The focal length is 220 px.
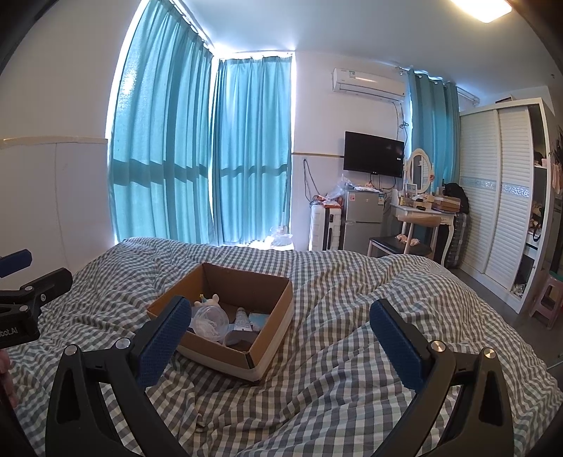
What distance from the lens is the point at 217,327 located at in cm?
34.3

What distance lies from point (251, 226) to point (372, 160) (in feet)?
5.36

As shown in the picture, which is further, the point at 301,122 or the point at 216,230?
the point at 216,230

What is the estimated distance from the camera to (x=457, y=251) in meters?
2.02

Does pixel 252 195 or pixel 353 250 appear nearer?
pixel 353 250

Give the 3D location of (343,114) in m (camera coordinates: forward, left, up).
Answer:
(2.117, -0.712, 1.373)

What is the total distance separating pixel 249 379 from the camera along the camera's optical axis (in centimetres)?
29.5

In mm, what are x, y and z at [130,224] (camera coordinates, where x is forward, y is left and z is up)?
(1128, 944, 69)

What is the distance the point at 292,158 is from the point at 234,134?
753 millimetres

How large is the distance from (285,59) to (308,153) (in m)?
1.29

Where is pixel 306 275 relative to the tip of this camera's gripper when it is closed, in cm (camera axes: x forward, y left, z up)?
(48.5, -7.2, -7.8)

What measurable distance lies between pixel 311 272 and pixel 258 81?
2.49 m

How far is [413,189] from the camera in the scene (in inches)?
85.13

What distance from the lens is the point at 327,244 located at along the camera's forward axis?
2.11 meters

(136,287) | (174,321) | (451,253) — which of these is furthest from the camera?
(451,253)

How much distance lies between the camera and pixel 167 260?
70.7 cm

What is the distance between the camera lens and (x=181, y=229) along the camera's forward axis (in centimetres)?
177.8

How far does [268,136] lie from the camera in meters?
2.33

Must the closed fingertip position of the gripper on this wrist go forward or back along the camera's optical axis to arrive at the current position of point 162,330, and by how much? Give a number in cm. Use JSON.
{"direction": "back", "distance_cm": 5.5}

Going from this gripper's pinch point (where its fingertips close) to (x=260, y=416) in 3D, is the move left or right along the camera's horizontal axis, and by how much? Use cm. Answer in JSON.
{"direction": "left", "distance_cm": 3.0}

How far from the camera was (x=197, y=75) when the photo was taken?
1588 millimetres

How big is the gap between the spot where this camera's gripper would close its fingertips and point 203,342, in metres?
0.23

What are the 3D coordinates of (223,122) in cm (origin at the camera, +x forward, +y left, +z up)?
(226.9, 68.6, 134.2)

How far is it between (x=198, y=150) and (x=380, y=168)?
1989 millimetres

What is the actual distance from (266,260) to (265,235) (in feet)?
6.40

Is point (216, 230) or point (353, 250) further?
point (216, 230)

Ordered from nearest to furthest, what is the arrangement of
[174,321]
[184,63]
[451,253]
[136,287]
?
[174,321] < [136,287] < [184,63] < [451,253]
